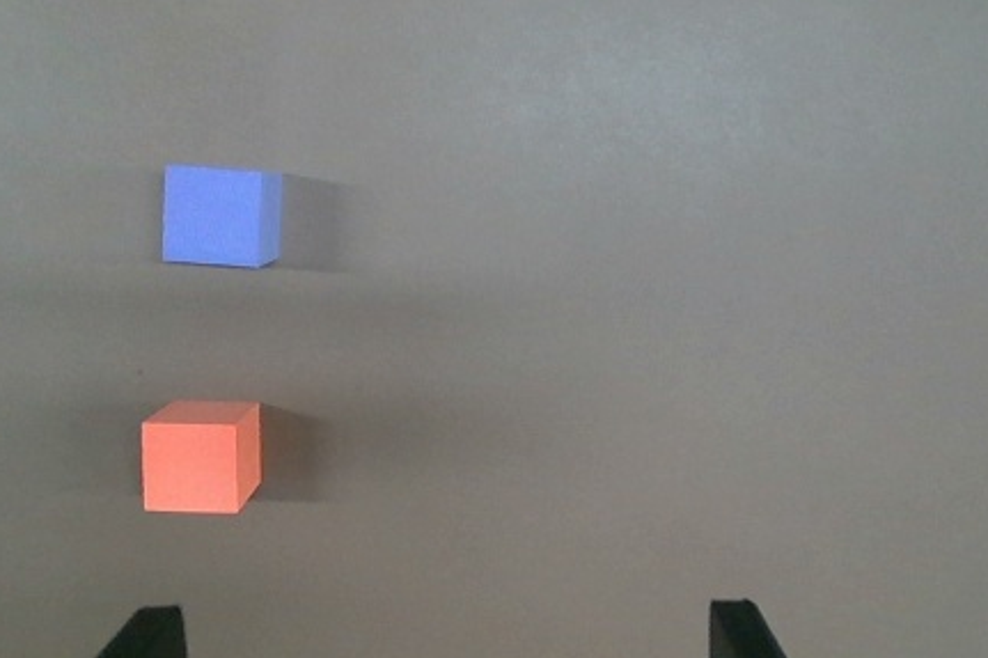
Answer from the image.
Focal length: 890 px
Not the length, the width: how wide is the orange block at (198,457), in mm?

80 mm

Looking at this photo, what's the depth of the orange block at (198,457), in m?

0.576 m

